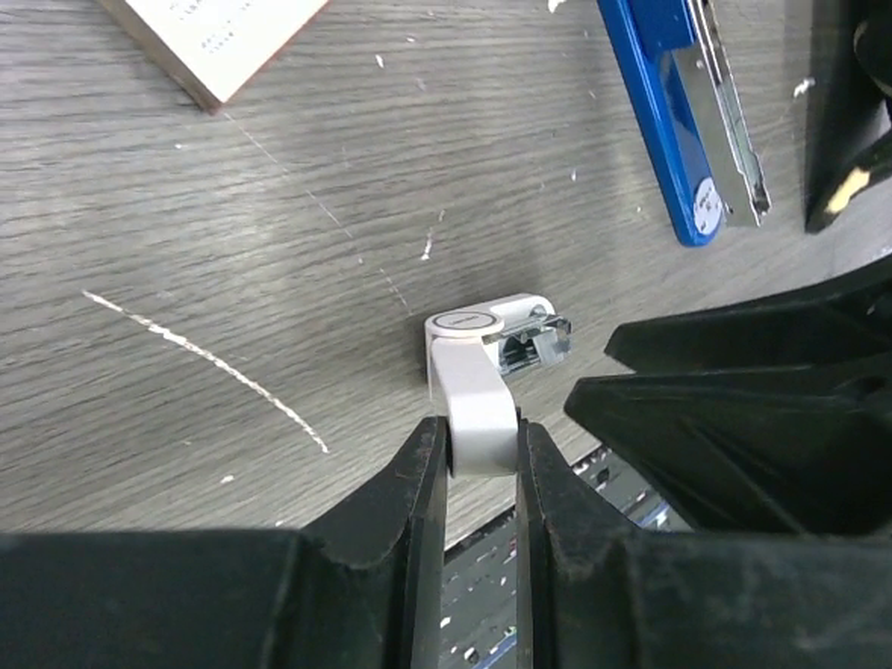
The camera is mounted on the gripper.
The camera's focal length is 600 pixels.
Measured sideways from the fingers, the position of the blue stapler seen at (668, 46) is 2.9 in to the right.
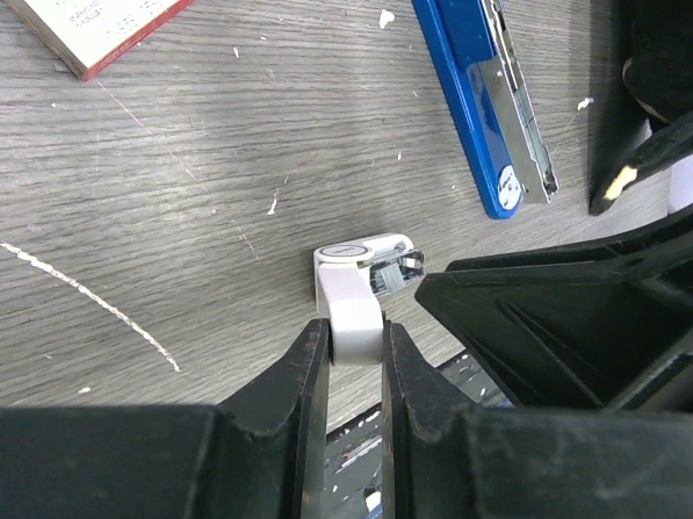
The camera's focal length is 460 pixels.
Measured sideways from the fingers, the position of the blue stapler seen at (467, 35) is 2.2 in to the right.
